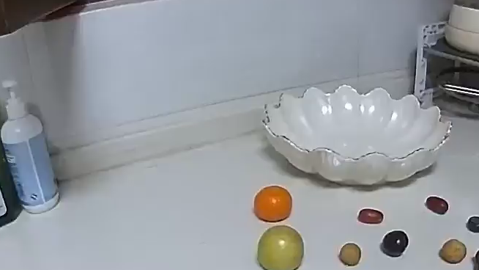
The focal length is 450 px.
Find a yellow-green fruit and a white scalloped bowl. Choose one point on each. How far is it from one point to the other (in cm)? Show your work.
Yellow-green fruit: pixel (283, 249), depth ≈ 44.0 cm
White scalloped bowl: pixel (343, 136), depth ≈ 72.1 cm
Difference in the image plane ≈ 19.7 cm
Depth difference = 72.1 − 44.0 = 28.1 cm
Straight-line distance = √(difference in the image plane² + depth difference²) = √(19.7² + 28.1²) = 34.3 cm
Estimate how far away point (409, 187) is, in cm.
58.5
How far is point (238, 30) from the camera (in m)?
0.714
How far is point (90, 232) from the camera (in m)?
0.549
